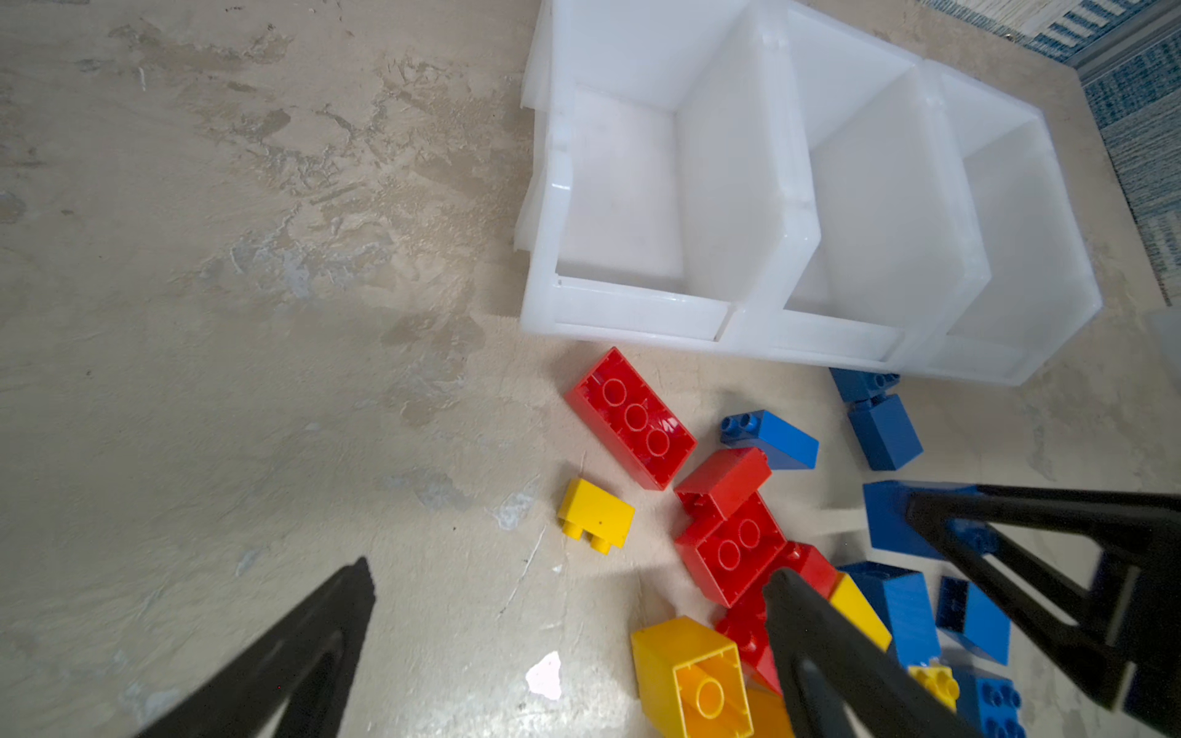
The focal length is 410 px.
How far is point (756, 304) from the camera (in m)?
0.207
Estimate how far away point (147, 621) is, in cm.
15.2
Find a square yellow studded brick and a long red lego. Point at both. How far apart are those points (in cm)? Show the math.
Square yellow studded brick: at (592, 511), depth ~ 19.7 cm
Long red lego: at (612, 398), depth ~ 21.3 cm
Difference in the image plane ~ 5.0 cm
Depth difference = 21.3 - 19.7 = 1.6 cm
Straight-line distance = sqrt(difference in the image plane**2 + depth difference**2) = sqrt(5.0**2 + 1.6**2) = 5.2 cm
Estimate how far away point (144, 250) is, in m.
0.179
